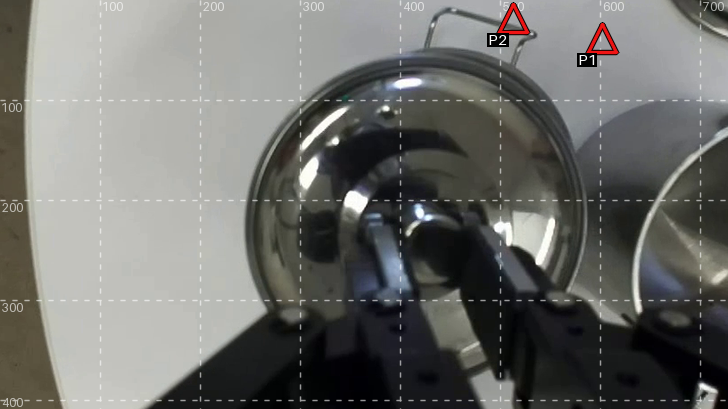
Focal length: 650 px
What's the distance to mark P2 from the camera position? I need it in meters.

Seen from the camera, mark P2 lies at a depth of 0.262 metres.

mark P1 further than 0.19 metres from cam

Yes

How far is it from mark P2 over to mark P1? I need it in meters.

The segment joining mark P2 and mark P1 has a length of 0.038 metres.

